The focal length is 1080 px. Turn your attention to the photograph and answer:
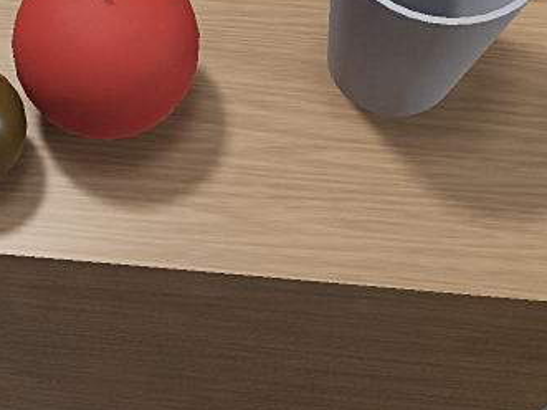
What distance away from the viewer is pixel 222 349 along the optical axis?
0.597 meters

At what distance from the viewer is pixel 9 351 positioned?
62.4cm

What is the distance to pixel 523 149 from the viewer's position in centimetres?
53.5

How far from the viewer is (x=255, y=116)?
0.526 metres

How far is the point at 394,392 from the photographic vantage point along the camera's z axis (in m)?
0.655

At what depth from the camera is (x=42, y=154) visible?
1.657ft
